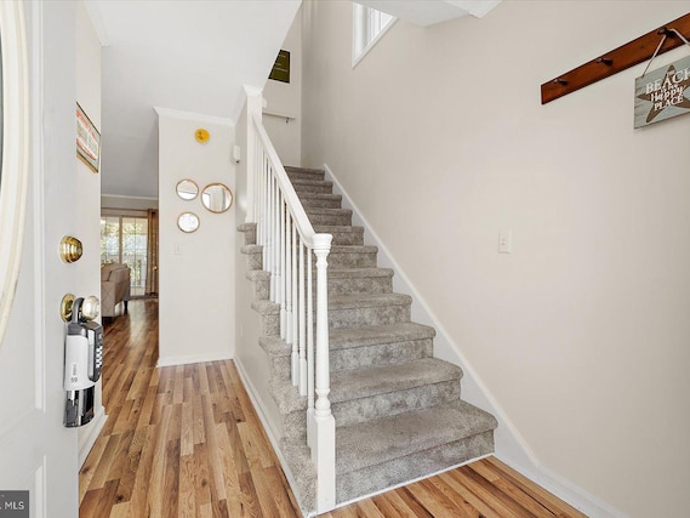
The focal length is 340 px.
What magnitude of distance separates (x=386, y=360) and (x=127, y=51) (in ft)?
8.76

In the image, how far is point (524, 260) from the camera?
1.72m

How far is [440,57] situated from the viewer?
2.30 metres

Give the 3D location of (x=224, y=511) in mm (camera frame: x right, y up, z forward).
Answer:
(-511, -1069, 1411)

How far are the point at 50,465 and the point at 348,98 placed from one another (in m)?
3.74

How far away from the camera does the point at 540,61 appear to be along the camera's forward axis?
1.65 meters

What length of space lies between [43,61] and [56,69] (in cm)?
7

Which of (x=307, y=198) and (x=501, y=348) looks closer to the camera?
(x=501, y=348)

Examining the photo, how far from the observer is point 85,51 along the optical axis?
1.74m

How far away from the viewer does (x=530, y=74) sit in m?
1.69

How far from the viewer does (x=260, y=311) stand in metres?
1.97

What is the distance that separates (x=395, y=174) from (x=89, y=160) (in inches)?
81.3

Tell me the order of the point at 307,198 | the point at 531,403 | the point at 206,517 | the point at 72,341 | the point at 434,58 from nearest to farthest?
the point at 72,341, the point at 206,517, the point at 531,403, the point at 434,58, the point at 307,198

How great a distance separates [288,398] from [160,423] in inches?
43.1

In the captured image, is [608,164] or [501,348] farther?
[501,348]

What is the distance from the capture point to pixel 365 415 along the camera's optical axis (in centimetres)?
180

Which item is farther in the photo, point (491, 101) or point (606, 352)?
point (491, 101)

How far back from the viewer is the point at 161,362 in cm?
315

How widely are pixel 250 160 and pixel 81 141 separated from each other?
1.23 m

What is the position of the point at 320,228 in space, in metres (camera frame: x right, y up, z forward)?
(-0.22, 0.27, 3.02)

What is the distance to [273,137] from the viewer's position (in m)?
5.13

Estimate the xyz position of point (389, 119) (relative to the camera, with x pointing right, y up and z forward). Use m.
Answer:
(0.37, 1.18, 2.86)

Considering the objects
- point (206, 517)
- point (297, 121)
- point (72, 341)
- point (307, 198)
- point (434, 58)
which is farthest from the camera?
point (297, 121)
